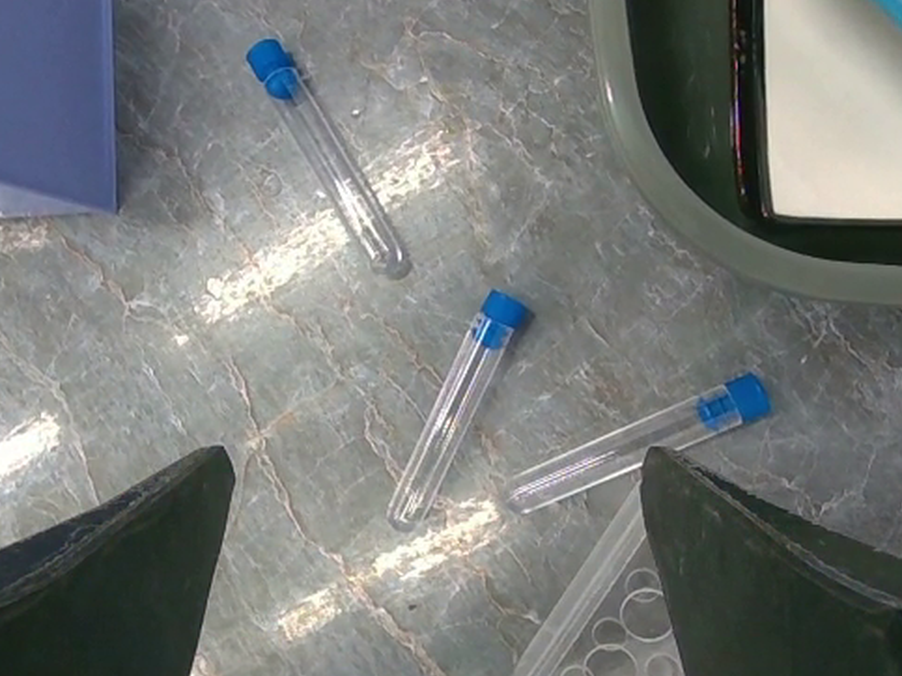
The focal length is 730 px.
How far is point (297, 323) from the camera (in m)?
0.25
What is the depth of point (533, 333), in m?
0.24
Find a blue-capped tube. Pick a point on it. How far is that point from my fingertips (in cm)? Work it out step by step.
Where the fingertips would meet: at (433, 471), depth ~ 14.9 cm
Blue-capped tube: at (734, 404), depth ~ 21.5 cm
Forward = object depth - fingertip depth = 21.5 - 14.9 = 6.6 cm
Right of the fingertips ~ 8.8 cm
Down from the fingertips ~ -1.1 cm
Straight-line distance = sqrt(forward**2 + right**2 + down**2) = sqrt(6.6**2 + 8.8**2 + (-1.1)**2) = 11.1 cm
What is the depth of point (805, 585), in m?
0.08
